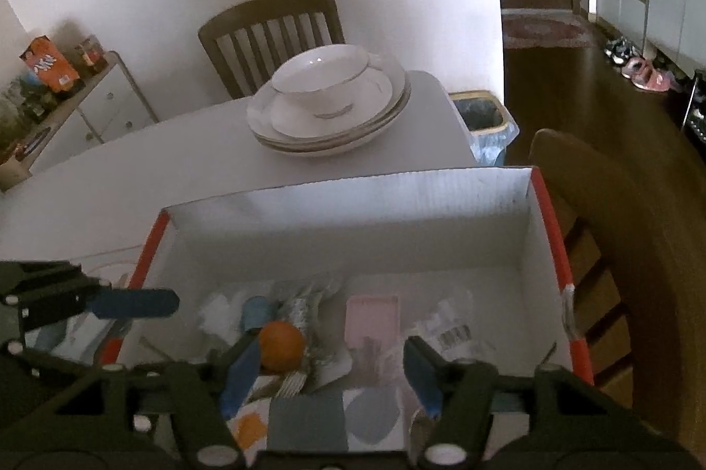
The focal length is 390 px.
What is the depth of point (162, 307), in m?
0.209
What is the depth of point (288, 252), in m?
0.317
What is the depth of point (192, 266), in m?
0.321
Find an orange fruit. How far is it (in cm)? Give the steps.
Location: (282, 343)
Endpoints: (281, 321), (281, 373)
Apparent size = 373 - 321 = 52 px
Actual size: about 3.7 cm
Distance = focal length * actual size / apparent size = 390 * 3.7 / 52 = 27.8 cm
